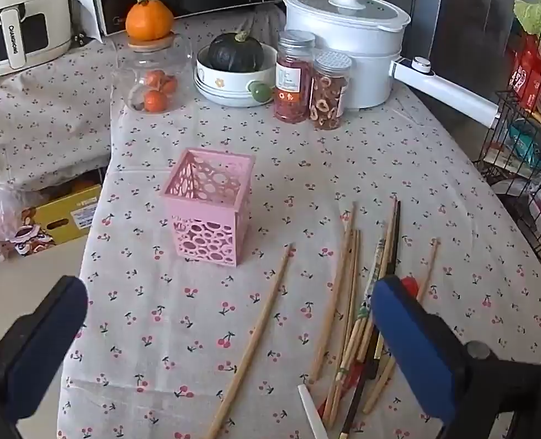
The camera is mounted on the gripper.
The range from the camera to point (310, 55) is 47 centimeters.
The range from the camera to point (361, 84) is 53 centimeters.
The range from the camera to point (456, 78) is 86 centimeters.
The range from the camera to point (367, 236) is 41 centimeters.
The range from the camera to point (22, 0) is 39 centimeters.
